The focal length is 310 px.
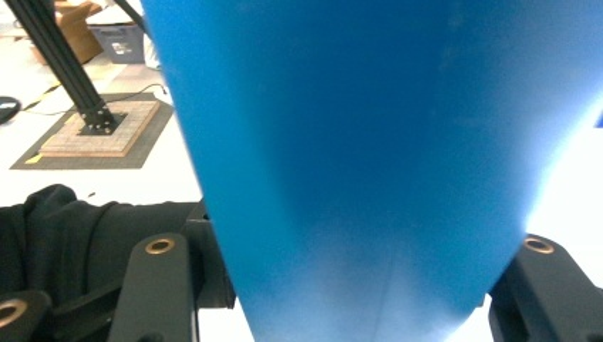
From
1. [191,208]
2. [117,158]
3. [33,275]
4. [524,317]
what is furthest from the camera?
[117,158]

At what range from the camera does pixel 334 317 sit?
68 millimetres

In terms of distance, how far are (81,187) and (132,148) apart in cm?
28.0

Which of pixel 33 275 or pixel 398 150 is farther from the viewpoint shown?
pixel 33 275

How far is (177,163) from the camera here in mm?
1389

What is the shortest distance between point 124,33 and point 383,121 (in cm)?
270.1

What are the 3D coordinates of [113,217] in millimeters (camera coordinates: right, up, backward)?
(-206, -50, -338)

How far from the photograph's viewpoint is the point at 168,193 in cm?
125.0

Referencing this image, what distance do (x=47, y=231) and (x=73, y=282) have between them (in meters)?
0.069

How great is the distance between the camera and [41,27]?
4.260 feet

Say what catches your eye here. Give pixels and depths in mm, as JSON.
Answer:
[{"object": "blue wall", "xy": [356, 143], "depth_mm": 41}]

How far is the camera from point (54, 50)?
1.359 metres

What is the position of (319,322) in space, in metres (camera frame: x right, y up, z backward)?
(0.004, -0.034, -0.070)

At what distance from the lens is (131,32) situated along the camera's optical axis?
2190 mm

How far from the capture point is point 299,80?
3.7 cm

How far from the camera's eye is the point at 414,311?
6.8cm

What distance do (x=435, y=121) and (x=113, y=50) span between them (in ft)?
9.269

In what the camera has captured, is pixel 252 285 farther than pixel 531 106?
Yes
